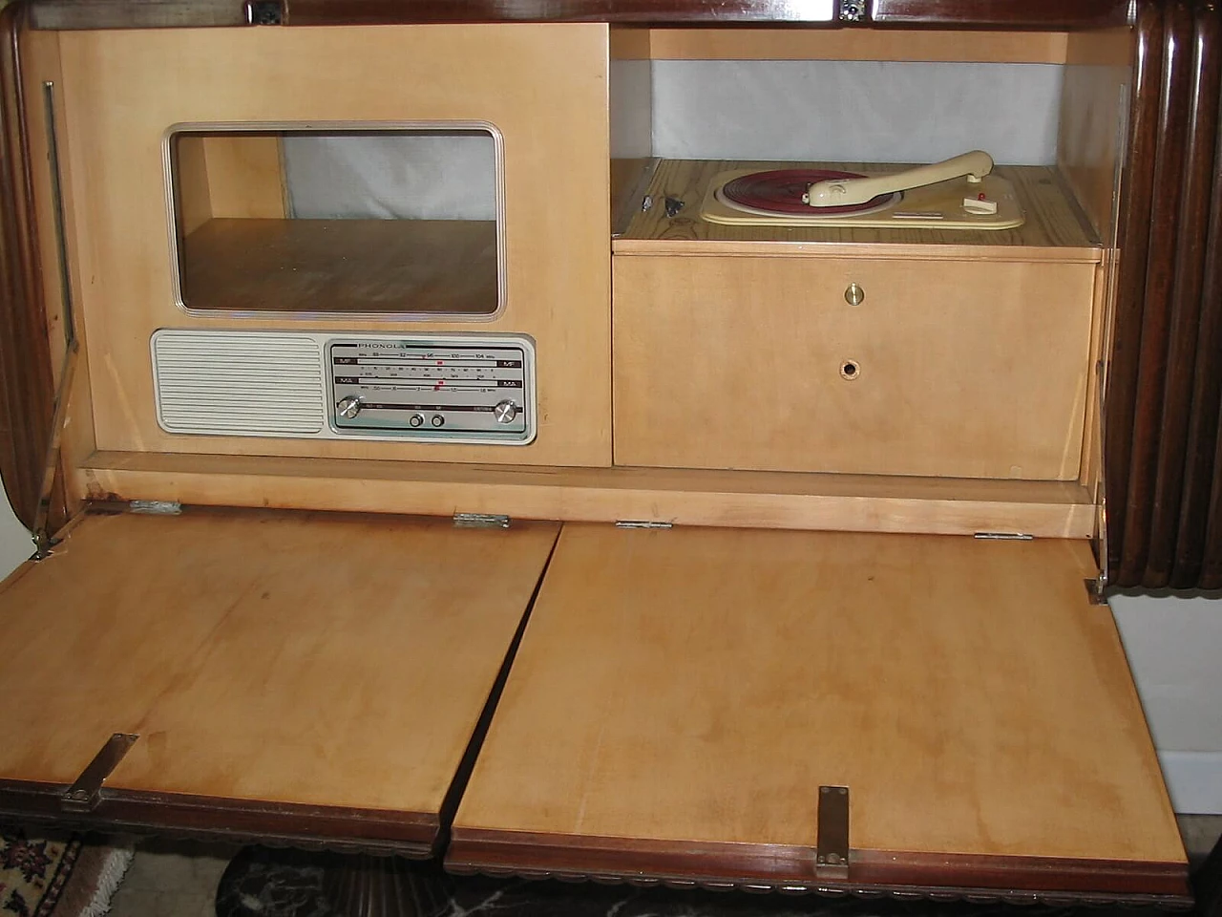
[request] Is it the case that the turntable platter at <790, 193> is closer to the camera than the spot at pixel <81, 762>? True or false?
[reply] False
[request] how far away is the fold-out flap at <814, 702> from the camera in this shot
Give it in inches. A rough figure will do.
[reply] 64 in
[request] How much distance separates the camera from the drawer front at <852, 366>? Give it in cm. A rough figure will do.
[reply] 187 cm
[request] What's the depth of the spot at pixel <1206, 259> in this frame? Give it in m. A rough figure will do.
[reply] 1.72 m
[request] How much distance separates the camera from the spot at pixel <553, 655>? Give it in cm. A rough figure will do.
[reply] 168 cm
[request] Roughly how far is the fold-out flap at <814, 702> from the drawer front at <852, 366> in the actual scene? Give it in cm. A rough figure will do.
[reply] 38 cm
